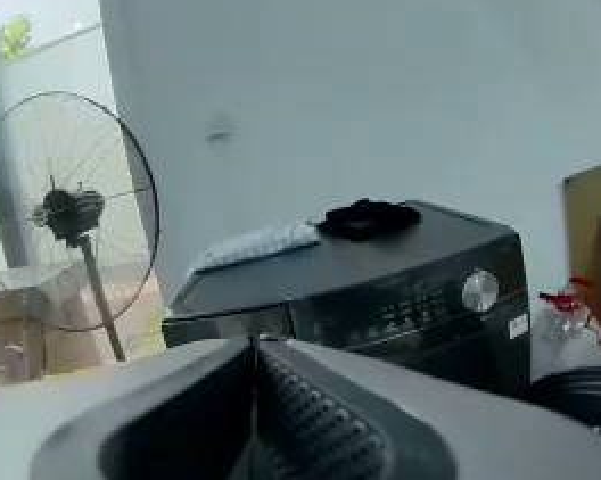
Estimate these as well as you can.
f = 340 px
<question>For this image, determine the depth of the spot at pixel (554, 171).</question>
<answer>Approximately 50.8 inches.</answer>
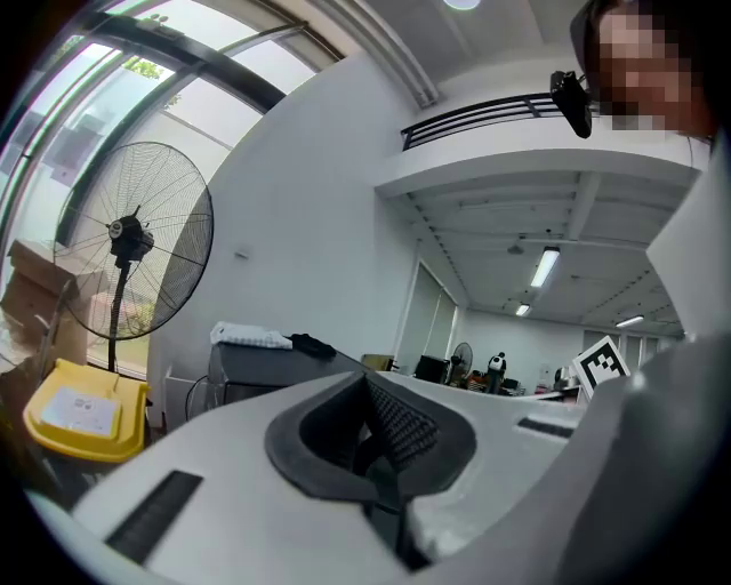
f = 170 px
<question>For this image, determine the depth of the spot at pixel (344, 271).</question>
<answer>Approximately 58.2 inches.</answer>
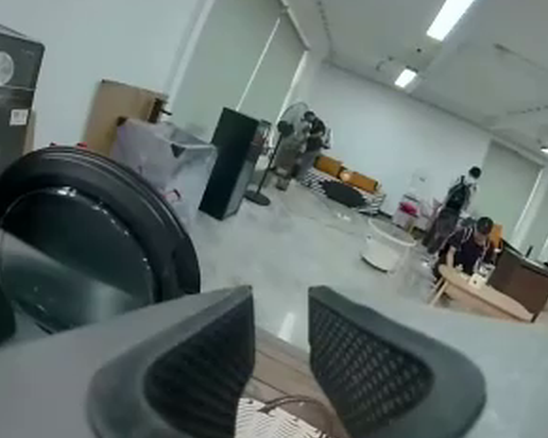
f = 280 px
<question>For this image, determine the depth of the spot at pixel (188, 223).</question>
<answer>Approximately 82.9 inches.</answer>
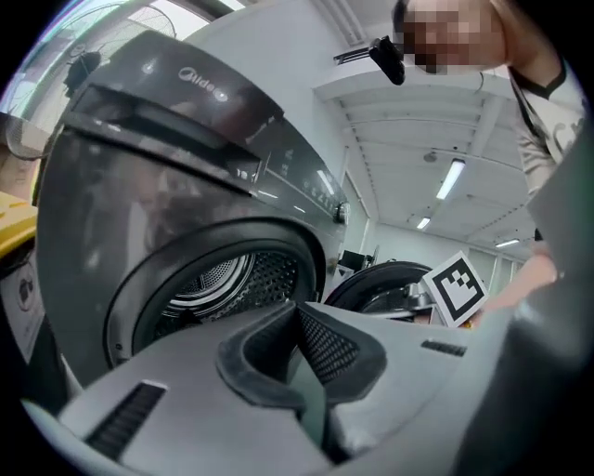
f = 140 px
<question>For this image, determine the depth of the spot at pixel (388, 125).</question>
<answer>Approximately 58.0 inches.</answer>
